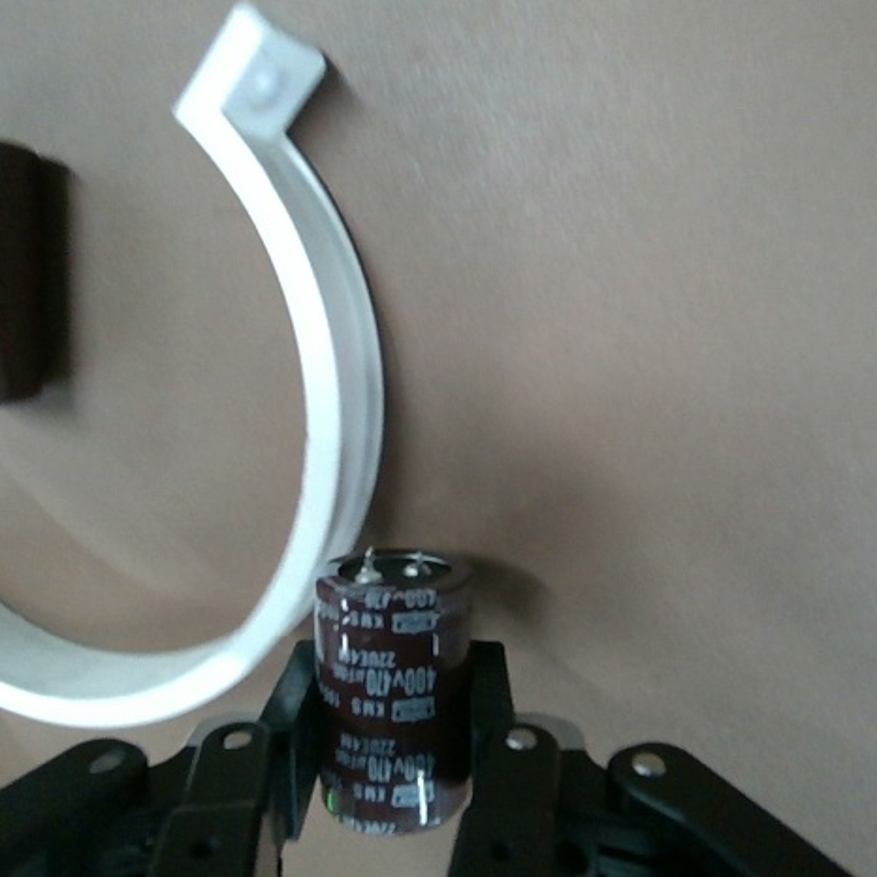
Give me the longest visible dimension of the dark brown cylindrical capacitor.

The estimated length of the dark brown cylindrical capacitor is 5.0 cm.

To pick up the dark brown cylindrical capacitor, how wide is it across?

Edge to edge, the dark brown cylindrical capacitor spans 2.7 cm.

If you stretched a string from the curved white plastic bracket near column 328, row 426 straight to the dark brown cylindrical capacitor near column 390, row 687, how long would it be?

In the real scene, the curved white plastic bracket and the dark brown cylindrical capacitor are separated by 5.2 cm, point to point.

